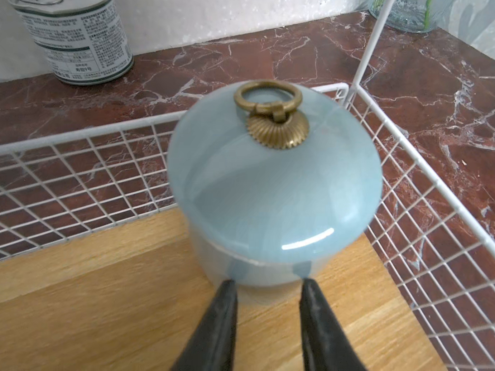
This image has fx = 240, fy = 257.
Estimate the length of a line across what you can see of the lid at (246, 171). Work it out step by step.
Actual size ≈ 7.0 cm
Opposite edges: (168, 171), (381, 171)
Apparent size = 381 − 168 = 213 px
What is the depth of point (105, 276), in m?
0.13
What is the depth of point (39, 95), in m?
0.22
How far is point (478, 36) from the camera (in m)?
0.46
